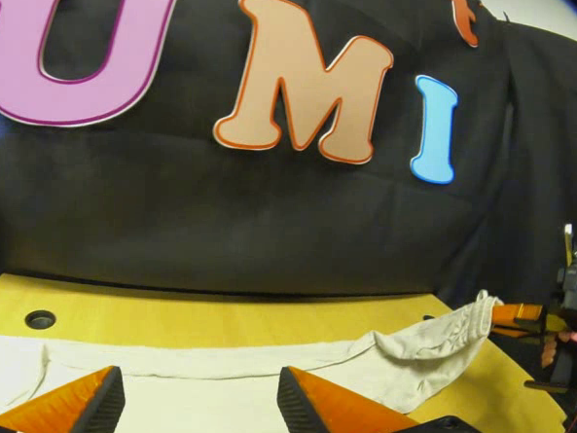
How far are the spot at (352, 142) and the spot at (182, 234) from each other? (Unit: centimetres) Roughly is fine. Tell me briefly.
The real-world distance between the spot at (352, 142) and the spot at (182, 234) is approximately 35 cm.
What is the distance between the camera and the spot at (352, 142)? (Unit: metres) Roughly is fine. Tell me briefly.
The estimated depth of the spot at (352, 142) from the camera is 0.55 m.
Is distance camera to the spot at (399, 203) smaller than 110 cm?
yes
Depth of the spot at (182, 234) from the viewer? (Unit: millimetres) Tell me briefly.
In camera coordinates, the spot at (182, 234) has a depth of 477 mm.
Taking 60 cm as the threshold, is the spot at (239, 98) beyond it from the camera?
no
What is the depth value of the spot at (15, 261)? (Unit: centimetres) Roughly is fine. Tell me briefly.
Looking through the camera, the spot at (15, 261) is about 37 cm away.
